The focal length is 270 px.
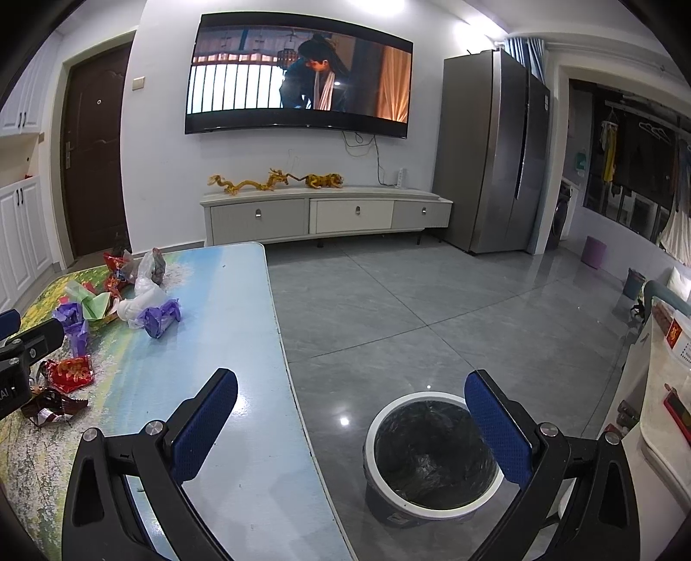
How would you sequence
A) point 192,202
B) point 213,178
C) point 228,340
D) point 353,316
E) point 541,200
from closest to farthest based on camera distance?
point 228,340 < point 353,316 < point 213,178 < point 192,202 < point 541,200

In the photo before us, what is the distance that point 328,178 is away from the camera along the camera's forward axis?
5.323ft

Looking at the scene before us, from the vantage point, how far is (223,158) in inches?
53.70

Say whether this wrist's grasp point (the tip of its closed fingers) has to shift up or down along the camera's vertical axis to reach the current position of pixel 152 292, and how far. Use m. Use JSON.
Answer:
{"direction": "up", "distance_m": 0.039}

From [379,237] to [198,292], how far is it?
1.845 m

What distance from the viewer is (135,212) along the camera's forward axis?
1.248 metres

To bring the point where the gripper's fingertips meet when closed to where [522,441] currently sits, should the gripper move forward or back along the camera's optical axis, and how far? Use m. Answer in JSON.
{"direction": "back", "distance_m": 0.069}

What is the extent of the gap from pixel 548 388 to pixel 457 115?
2008 millimetres

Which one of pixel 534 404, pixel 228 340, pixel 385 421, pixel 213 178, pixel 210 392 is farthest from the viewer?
pixel 213 178

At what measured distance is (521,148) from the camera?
1.577 m

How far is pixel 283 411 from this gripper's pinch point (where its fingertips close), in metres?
0.109

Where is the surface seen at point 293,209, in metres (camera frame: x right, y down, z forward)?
(-0.341, -0.495, 1.471)

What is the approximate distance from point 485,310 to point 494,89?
62.52 inches

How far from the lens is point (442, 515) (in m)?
0.254

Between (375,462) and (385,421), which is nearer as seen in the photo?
(375,462)

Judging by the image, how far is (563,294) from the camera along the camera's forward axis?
1539 mm

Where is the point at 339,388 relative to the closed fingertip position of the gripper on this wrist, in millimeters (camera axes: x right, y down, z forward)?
(-38, 251, 653)

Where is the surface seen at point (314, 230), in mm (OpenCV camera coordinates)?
(-228, -395, 1603)

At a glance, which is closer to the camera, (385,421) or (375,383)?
(385,421)

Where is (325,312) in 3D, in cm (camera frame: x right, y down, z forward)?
(-11.0, 7.6, 113.8)

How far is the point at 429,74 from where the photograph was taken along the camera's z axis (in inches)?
61.70

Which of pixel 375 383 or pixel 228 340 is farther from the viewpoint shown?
pixel 375 383

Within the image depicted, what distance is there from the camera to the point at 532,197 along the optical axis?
6.322 feet

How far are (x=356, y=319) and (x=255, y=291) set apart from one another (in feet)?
2.533

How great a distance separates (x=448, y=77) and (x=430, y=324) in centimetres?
206.6

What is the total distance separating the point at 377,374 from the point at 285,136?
1506 millimetres

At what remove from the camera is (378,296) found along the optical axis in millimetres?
1282
